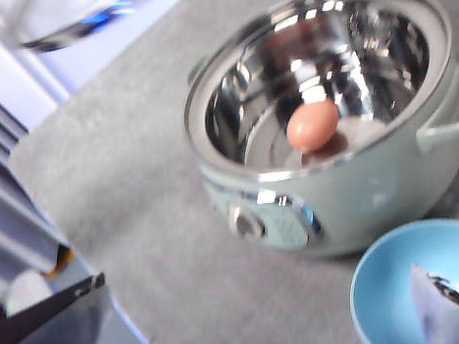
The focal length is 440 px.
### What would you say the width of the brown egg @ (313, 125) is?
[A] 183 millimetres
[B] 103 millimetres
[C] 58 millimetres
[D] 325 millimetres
[C]

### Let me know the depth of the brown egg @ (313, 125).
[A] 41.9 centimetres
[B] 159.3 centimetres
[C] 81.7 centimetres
[A]

